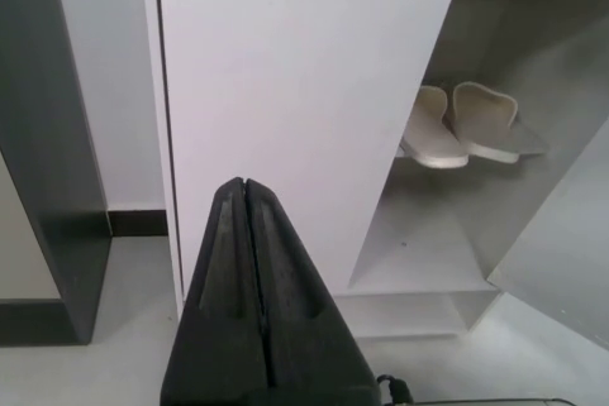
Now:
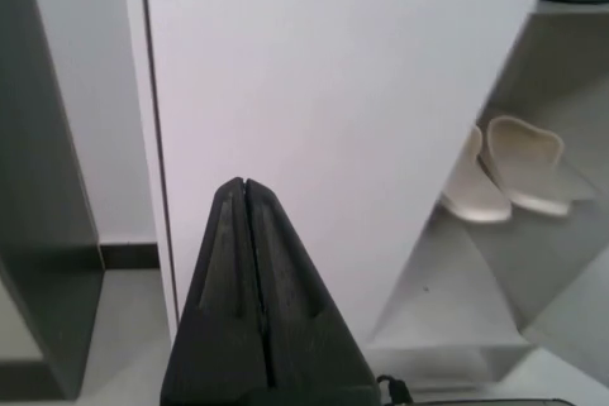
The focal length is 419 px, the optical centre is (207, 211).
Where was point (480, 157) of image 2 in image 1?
[446, 117]
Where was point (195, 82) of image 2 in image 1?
[197, 36]
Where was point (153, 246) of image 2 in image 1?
[160, 213]
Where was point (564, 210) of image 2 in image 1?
[514, 159]
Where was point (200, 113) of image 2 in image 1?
[201, 62]
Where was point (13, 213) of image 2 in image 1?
[39, 162]
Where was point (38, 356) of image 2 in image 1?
[57, 296]
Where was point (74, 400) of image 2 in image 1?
[86, 344]
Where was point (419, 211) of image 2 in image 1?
[386, 154]
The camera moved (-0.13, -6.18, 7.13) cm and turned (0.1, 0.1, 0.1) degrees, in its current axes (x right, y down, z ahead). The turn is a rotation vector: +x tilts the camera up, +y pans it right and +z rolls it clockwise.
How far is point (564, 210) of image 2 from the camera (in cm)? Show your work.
Match in image 1: (514, 159)
Lens distortion: too large to triangulate
Depth by eye ≈ 41.9 cm
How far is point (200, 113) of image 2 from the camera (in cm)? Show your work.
Match in image 1: (201, 62)
Lens distortion: small
Corrected for the turn = (201, 62) rotated by (-0.1, -0.1, -0.1) degrees = (200, 63)
Parallax in y = 63 − 113 = -50 px
Pixels from centre = 63 − 211 = -148 px
Depth = (focal length × move down − pixels from centre × move ahead) ÷ parallax = (419 × (-6.18) − (-148) × 7.13) ÷ (-50) = (-2589.42 − (-1055.24)) ÷ (-50) = -1534.18 ÷ (-50) = 30.7 cm
